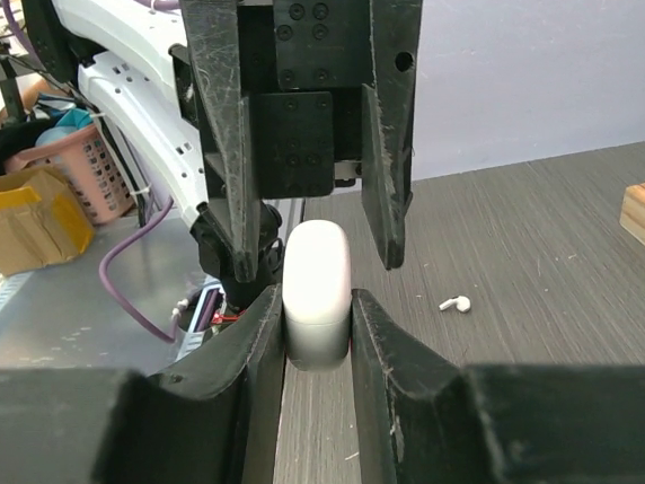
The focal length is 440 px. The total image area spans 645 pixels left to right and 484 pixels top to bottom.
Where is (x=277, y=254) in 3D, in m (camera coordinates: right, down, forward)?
(-0.061, 0.017, 0.607)

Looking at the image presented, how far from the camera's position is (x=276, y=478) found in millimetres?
370

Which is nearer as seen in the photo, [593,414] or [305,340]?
[593,414]

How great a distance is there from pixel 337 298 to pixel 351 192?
2.064 feet

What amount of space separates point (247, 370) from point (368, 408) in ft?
0.077

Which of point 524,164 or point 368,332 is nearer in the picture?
point 368,332

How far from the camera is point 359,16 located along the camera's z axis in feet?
0.591

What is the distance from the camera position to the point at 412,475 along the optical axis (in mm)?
56

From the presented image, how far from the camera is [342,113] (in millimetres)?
202

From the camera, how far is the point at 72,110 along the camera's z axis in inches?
29.85

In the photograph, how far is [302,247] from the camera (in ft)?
0.438

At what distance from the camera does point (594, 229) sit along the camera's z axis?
53.6cm

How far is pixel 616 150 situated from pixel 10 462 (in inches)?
31.87

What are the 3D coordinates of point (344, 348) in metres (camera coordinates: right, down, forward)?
(0.006, 0.031, 0.128)

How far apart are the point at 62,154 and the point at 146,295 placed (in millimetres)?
310

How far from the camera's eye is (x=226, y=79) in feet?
0.539

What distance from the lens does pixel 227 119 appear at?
0.524 feet

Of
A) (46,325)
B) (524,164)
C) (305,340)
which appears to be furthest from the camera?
(524,164)

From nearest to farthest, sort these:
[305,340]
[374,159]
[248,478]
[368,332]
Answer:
[248,478]
[368,332]
[305,340]
[374,159]

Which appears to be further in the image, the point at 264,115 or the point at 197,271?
the point at 197,271

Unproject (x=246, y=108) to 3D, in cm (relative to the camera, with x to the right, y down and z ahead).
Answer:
(-2.8, -4.9, 16.3)

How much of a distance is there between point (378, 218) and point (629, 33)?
0.708 meters

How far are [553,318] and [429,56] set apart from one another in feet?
1.392
